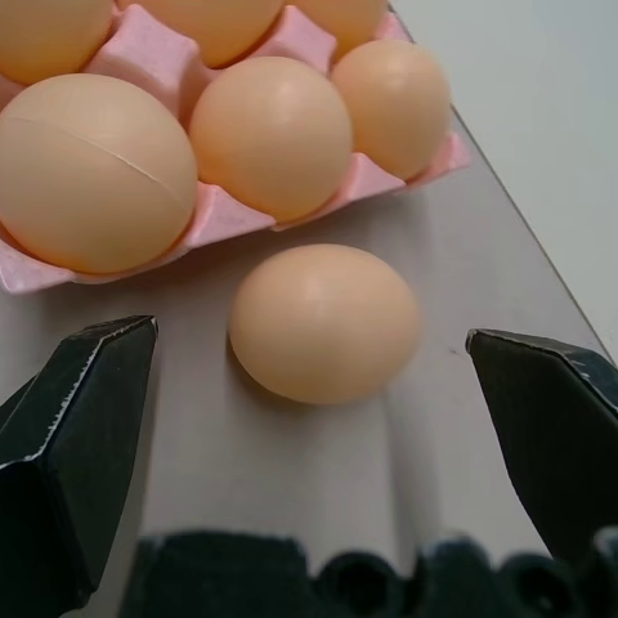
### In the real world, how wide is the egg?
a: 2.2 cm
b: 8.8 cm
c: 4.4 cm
c

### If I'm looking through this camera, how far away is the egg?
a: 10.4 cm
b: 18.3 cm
a

